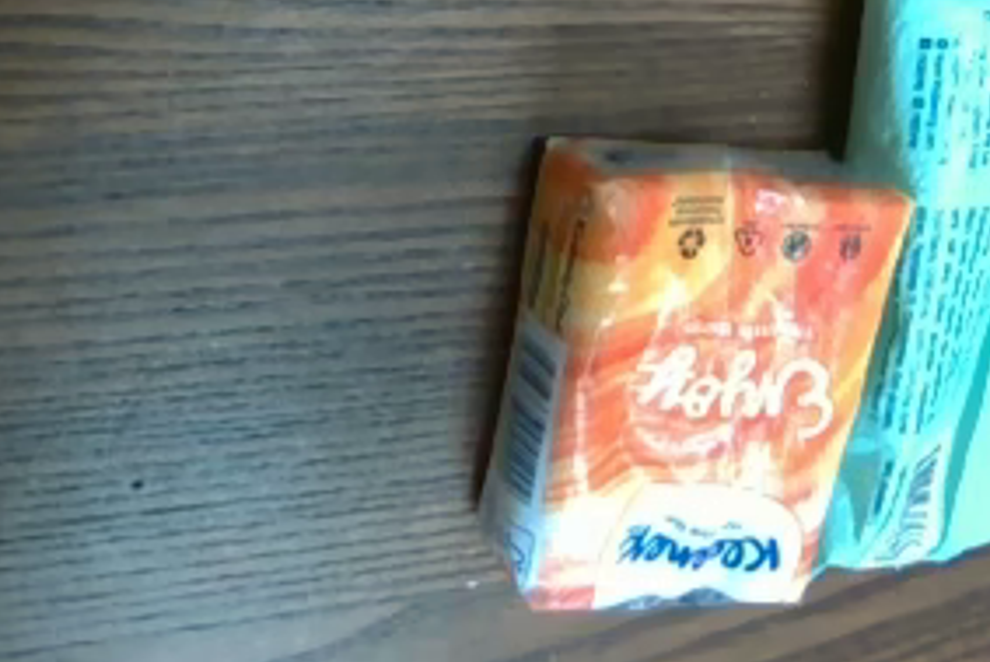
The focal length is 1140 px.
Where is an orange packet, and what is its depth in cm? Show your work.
Location: (708, 253)
Endpoints: (511, 353), (856, 411)
Span in pixels = sqrt((856 - 511)^2 + (411 - 353)^2) = 350 px
Physical span: about 5.5 cm
Depth = focal length * physical span / span in pixels = 1140 * 5.5 / 350 = 17.9 cm
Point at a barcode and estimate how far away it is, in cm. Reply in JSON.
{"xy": [536, 366], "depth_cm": 17.8}
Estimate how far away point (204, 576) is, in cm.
19.5
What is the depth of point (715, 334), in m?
0.171
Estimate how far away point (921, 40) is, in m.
0.168
